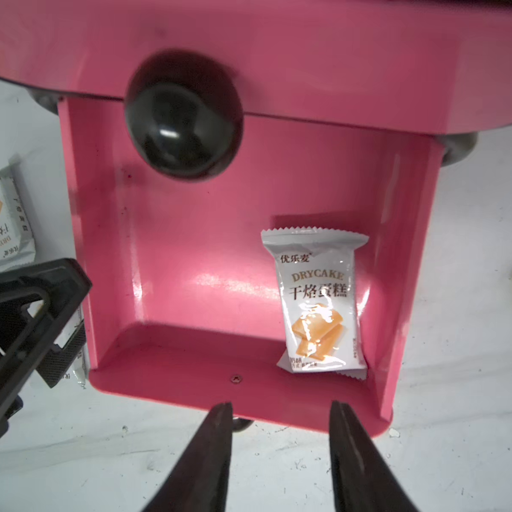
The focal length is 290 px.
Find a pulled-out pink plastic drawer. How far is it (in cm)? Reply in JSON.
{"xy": [184, 317], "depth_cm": 19.4}
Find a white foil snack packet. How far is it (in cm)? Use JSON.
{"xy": [312, 253], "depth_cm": 16.3}
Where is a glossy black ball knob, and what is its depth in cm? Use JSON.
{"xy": [181, 103], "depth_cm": 7.1}
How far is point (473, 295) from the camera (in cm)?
21.7
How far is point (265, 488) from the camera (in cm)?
24.4
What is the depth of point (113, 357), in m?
0.18
